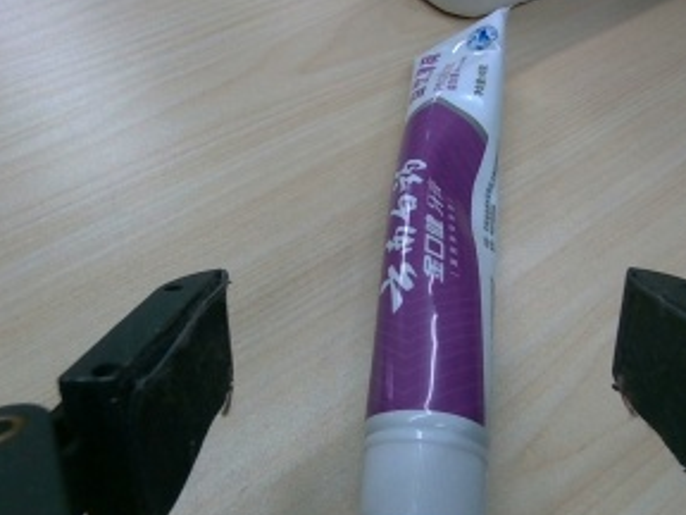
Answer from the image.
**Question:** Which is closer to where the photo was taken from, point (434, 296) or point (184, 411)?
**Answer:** point (184, 411)

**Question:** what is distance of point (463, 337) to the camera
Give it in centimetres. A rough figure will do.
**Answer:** 12 cm

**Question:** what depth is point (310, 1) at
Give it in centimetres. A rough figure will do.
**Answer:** 26 cm

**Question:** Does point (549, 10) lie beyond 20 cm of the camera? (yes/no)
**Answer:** yes

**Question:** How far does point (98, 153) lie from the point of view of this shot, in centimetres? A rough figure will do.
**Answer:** 20 cm

